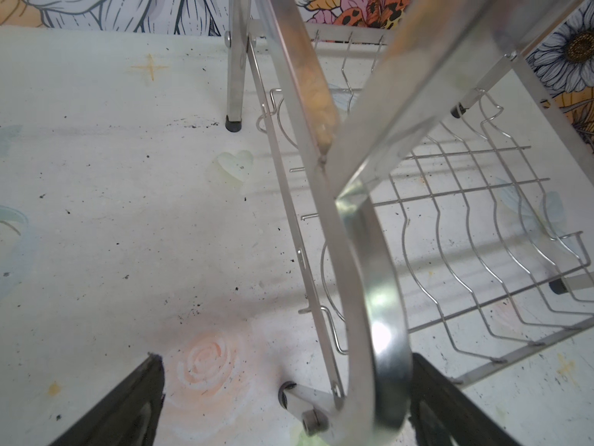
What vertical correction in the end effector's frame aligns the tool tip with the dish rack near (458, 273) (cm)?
It's 6.9 cm down.

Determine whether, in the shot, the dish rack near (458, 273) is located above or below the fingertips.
The dish rack near (458, 273) appears above the fingertips in the shot.

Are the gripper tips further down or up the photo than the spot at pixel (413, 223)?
The gripper tips are further down in the photo.

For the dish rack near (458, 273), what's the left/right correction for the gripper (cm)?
Should be 17.3 cm to the right.

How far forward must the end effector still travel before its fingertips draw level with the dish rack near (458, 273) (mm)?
The dish rack near (458, 273): 144 mm.

